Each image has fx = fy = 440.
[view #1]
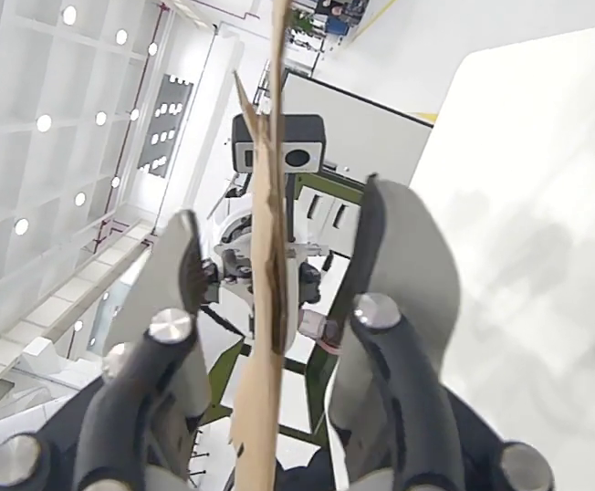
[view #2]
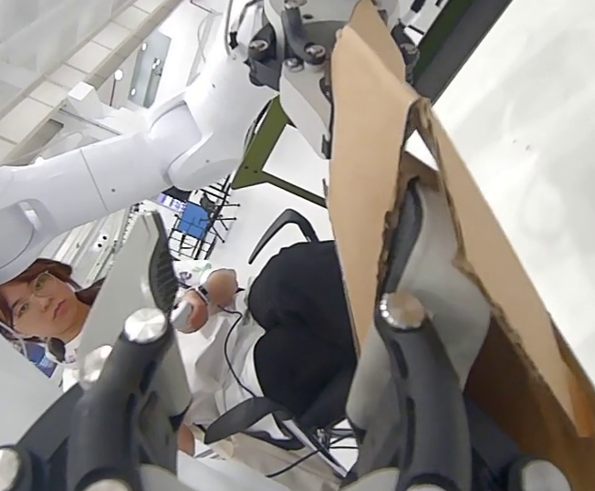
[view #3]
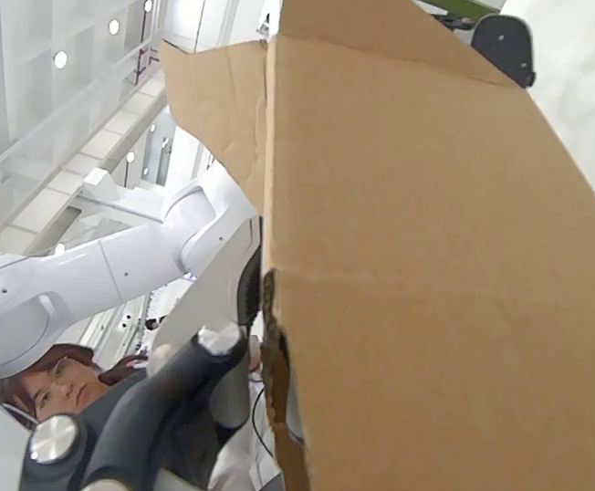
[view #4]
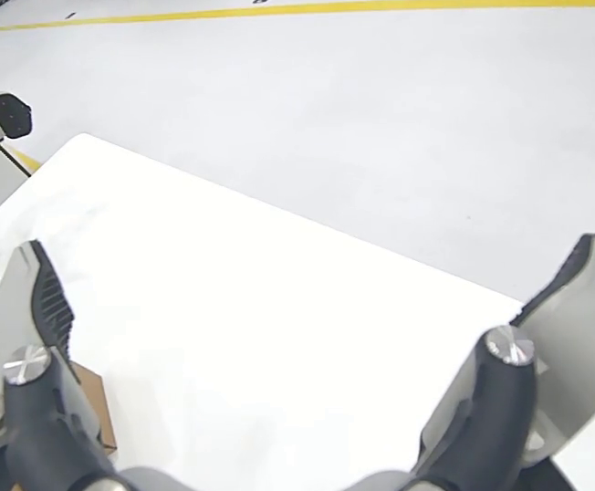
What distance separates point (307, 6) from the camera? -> 214.6 cm
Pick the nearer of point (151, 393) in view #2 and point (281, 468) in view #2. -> point (151, 393) in view #2
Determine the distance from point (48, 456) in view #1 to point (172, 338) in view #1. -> 2.6 cm
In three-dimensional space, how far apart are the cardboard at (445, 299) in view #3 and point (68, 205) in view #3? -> 613.3 cm
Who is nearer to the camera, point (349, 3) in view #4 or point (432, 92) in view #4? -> point (432, 92) in view #4
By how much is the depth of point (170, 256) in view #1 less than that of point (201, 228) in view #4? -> 40.6 cm
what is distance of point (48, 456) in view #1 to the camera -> 6.7 cm
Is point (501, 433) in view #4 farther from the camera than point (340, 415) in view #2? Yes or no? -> no
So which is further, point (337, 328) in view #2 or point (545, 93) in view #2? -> point (337, 328) in view #2
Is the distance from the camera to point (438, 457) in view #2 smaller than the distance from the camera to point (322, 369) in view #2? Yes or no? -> yes
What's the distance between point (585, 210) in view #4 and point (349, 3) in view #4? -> 156.5 cm
